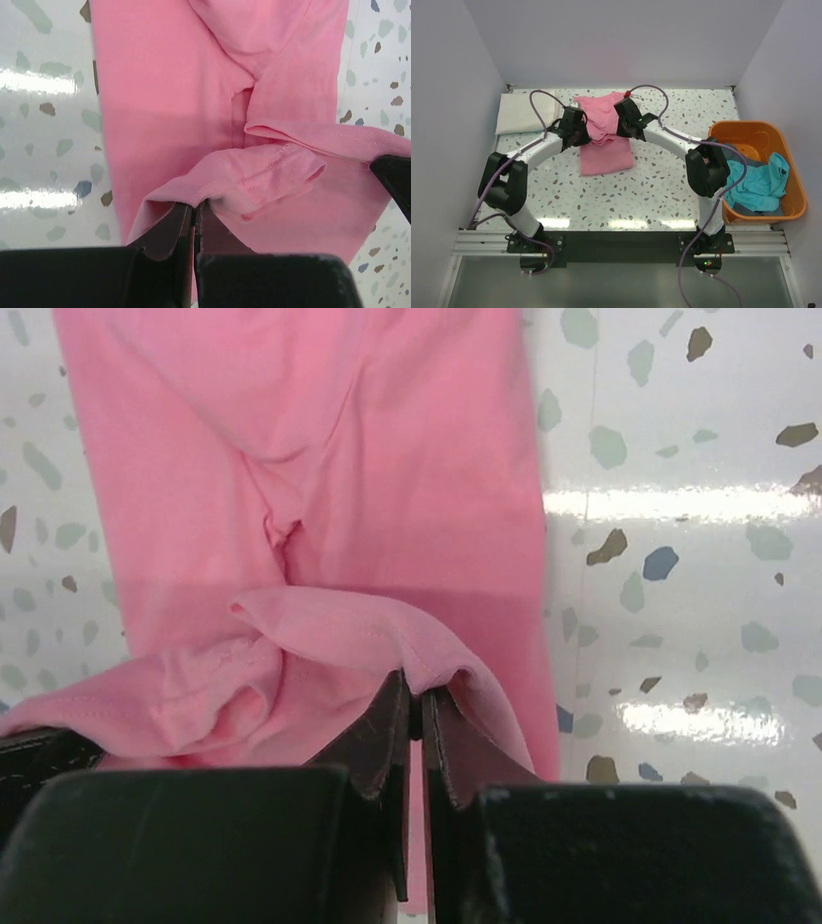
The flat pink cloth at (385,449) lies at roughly 8.4 in from the camera.
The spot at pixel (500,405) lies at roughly 8.0 in from the camera.
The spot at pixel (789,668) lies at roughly 8.2 in from the camera.
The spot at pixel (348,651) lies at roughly 6.4 in from the camera.
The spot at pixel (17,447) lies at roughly 10.9 in from the camera.
